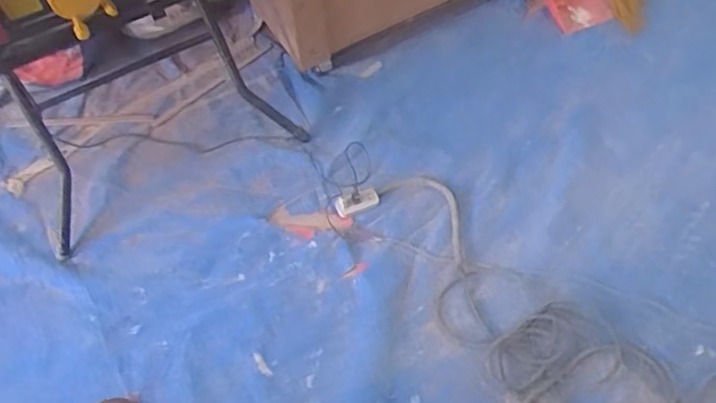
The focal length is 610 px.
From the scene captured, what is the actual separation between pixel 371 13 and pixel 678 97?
3.193 ft

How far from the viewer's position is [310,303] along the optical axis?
1.587 metres

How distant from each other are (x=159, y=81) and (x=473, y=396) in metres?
1.422

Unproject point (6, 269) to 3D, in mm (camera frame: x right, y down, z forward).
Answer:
(-979, 188, 1705)

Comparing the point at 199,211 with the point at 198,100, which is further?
the point at 198,100

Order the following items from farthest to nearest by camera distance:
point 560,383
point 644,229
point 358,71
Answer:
point 358,71 > point 644,229 > point 560,383

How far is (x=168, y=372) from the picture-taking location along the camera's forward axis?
1523mm

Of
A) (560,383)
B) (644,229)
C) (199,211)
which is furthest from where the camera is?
(199,211)

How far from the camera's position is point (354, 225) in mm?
1687

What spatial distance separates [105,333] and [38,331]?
197mm

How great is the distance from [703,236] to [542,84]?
0.622 m

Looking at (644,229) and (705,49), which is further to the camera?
(705,49)

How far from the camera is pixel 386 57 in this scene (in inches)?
76.94

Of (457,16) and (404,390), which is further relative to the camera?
(457,16)

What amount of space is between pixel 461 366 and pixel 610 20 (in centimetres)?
126.6

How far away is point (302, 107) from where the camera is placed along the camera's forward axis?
1906 mm

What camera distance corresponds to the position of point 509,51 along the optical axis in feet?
6.287

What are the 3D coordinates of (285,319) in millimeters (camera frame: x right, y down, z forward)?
(-186, 301, 1567)

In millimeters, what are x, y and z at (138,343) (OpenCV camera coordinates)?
(-565, 366, 1578)

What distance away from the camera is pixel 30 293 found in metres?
1.660

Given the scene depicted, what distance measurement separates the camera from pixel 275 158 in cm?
183.9

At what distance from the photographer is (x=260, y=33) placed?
2.116 meters

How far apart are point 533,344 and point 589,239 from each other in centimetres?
33.4
